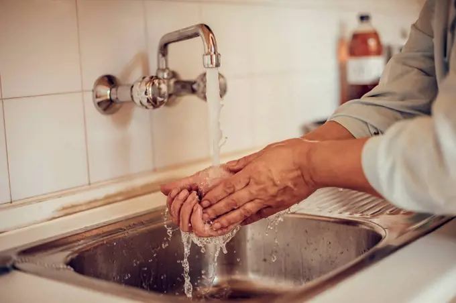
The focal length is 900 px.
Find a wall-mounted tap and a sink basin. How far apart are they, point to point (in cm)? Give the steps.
Wall-mounted tap: pixel (163, 78), depth ≈ 125.0 cm
Sink basin: pixel (235, 265), depth ≈ 126.8 cm
Difference across the image ≈ 28.3 cm
Depth difference = 126.8 − 125.0 = 1.8 cm
Distance = √(difference across the image² + depth difference²) = √(28.3² + 1.8²) = 28.4 cm
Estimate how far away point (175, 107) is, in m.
1.327
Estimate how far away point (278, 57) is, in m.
1.537
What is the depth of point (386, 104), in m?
1.132
